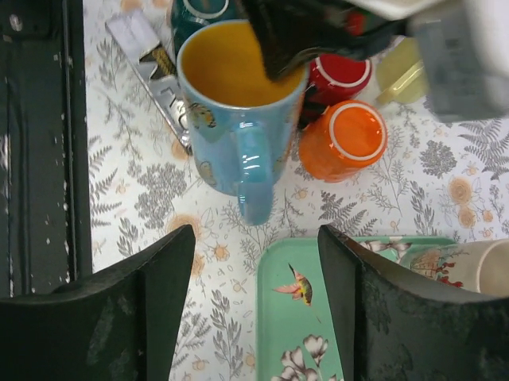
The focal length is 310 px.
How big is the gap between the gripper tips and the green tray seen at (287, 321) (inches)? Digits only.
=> 11.1
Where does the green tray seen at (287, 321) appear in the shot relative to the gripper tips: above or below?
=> below
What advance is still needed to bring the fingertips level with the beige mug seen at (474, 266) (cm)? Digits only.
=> 5.7
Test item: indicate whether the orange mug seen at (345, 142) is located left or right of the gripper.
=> right
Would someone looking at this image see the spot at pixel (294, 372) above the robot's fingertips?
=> no
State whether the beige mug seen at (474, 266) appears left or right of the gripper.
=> right
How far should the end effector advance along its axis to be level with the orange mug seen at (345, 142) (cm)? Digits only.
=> 19.2
